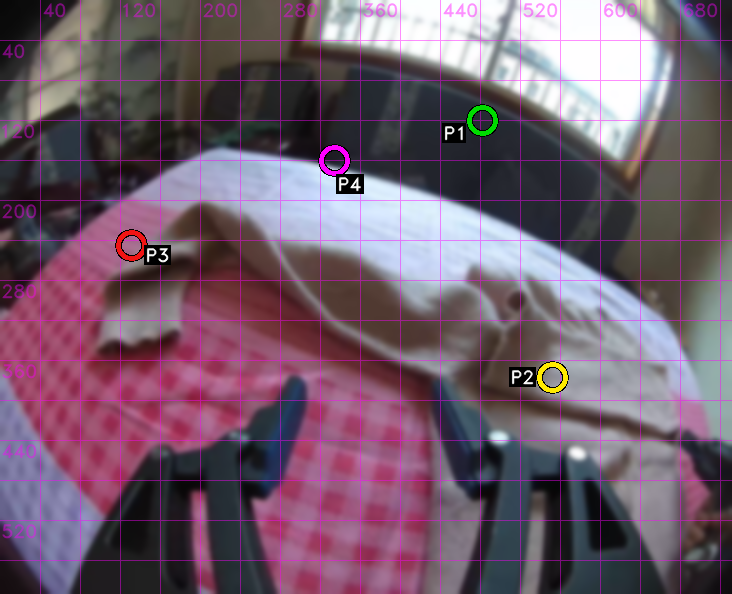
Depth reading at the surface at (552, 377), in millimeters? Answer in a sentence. Measured from the camera, the surface at (552, 377) is 218 mm away.
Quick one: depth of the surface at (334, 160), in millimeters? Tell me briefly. The depth of the surface at (334, 160) is 1107 mm.
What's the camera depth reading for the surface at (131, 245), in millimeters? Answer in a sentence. The distance from the camera to the surface at (131, 245) is 212 mm.
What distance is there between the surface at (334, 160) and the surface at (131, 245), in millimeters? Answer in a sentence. A straight line from the surface at (334, 160) to the surface at (131, 245) would be 1074 mm long.
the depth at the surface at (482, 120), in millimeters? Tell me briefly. The depth of the surface at (482, 120) is 884 mm.
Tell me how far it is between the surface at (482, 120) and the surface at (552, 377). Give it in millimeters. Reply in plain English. Straight-line distance, the surface at (482, 120) to the surface at (552, 377): 1103 mm.
